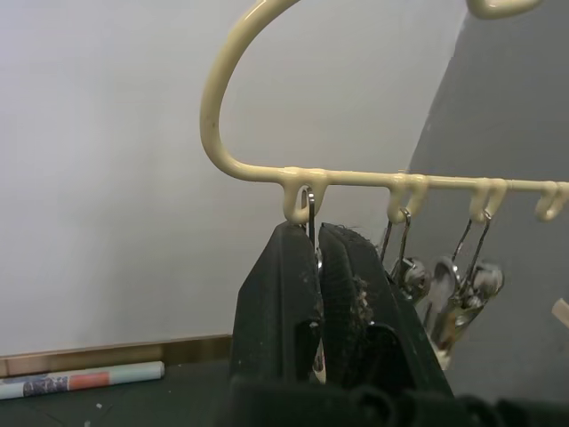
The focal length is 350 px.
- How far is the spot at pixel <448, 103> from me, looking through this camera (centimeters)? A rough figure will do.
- 78 cm or so.
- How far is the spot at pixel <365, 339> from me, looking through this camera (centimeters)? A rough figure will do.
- 6 cm or so.
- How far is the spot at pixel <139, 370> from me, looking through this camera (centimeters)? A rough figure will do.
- 94 cm or so.
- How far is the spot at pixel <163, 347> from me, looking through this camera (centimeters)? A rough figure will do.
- 97 cm or so.
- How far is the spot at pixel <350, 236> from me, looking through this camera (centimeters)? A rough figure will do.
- 9 cm or so.
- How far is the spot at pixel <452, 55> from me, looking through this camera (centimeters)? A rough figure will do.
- 78 cm or so.
